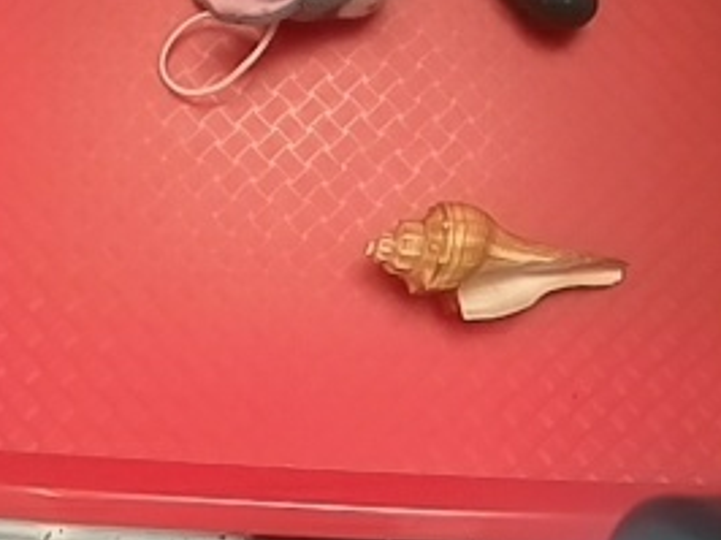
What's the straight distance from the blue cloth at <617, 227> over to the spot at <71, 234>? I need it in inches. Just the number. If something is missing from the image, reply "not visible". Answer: not visible
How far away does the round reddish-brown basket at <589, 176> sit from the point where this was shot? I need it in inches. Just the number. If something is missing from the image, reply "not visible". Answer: not visible
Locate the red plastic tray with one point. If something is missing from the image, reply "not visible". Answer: <215, 381>
